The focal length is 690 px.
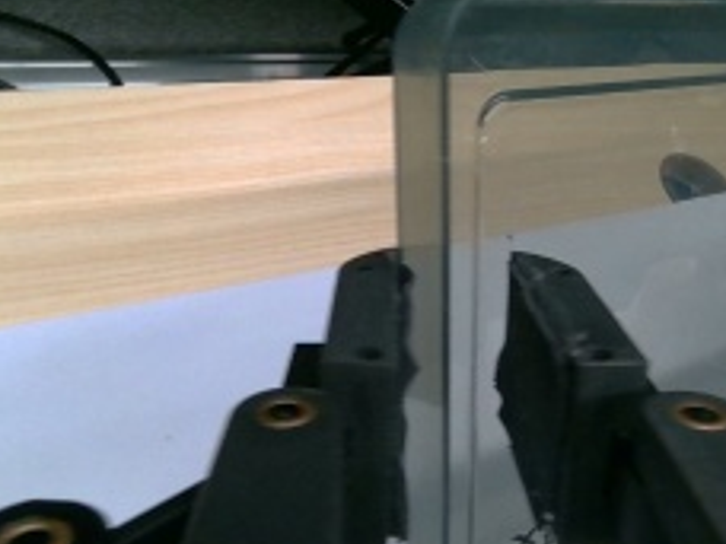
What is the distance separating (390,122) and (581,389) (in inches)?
9.05

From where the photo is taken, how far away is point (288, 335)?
7.94 inches

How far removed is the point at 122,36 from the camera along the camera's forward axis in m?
1.125

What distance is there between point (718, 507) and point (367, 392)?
0.039 meters

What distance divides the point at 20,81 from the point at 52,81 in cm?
4.0

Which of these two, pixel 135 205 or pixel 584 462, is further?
pixel 135 205

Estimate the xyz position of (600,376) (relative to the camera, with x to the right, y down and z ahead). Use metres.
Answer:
(0.027, 0.012, 0.077)

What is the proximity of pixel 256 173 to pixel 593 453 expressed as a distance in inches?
7.83

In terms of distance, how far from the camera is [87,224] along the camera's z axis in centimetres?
22.6

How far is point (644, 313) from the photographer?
159mm

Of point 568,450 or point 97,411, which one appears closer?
point 568,450

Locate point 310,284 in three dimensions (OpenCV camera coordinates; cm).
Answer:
(-1.6, 0.4, 21.4)

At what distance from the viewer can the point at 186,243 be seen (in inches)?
9.17

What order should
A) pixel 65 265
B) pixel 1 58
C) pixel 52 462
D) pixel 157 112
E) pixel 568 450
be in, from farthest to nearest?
pixel 1 58, pixel 157 112, pixel 65 265, pixel 52 462, pixel 568 450

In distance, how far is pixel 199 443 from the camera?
0.178m

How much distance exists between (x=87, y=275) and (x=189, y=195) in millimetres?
45

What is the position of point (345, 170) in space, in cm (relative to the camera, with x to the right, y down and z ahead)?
(-0.6, -3.9, 27.2)

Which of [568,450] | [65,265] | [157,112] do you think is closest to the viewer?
[568,450]

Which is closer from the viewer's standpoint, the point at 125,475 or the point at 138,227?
the point at 125,475

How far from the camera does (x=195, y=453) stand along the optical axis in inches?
6.93

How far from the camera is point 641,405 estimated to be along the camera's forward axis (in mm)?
74

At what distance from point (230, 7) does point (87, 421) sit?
3.895 feet

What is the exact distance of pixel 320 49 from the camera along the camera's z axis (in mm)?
1259
